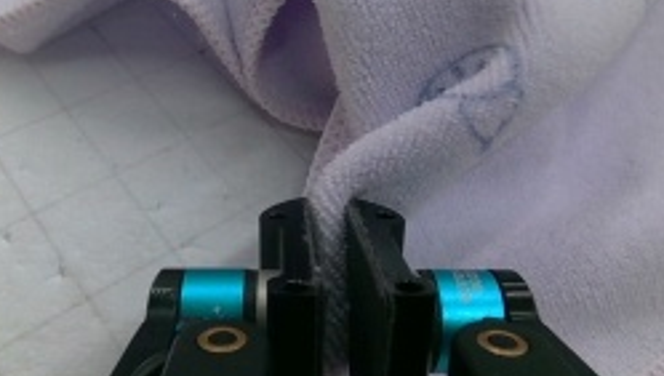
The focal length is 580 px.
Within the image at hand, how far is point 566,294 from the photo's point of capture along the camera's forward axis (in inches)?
4.32

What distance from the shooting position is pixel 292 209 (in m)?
0.096

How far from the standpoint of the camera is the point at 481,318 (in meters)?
0.080

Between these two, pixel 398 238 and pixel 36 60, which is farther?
pixel 36 60

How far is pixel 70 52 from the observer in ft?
0.481

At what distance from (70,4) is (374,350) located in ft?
0.319

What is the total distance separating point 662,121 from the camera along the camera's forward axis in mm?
164

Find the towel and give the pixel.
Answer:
[569,102]

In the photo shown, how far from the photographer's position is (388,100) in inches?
4.14

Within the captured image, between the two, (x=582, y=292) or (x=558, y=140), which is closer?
(x=582, y=292)

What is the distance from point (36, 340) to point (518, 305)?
0.083 metres

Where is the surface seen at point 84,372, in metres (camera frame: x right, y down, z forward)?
(-0.045, 0.033, 0.099)

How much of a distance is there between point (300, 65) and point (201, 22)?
0.023 m

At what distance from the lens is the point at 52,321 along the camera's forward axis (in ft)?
0.339

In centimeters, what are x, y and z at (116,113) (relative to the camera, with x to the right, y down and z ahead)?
(-5.3, -1.8, 13.8)

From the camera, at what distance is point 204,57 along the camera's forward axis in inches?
6.11

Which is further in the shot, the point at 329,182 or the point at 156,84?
the point at 156,84

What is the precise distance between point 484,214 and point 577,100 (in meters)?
0.057
